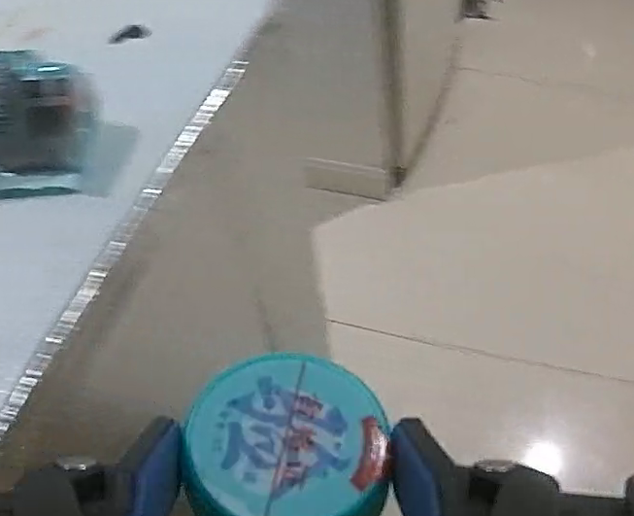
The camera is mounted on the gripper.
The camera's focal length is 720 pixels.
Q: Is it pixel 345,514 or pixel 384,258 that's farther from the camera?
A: pixel 384,258
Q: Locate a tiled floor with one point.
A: 617,263
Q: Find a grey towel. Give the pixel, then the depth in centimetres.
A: Not in the image
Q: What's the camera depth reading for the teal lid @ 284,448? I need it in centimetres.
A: 12.7
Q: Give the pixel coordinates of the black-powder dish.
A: Can't see any black-powder dish
